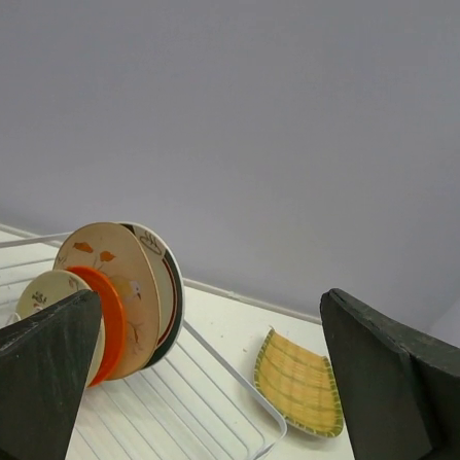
Q: Which way is the orange plate near (114, 318) from the fingertips, left or right, and how far?
A: 12.3 cm left
Q: How far to the side of the end effector does the tan plate near (107, 247) lie?
A: 14.5 cm left
Q: If I'm looking through this camera, how far away is the orange plate near (114, 318)?
A: 46.8 cm
Q: In gripper-forward terms, how far away is the tan plate near (107, 247) from the tips?
A: 24.7 cm
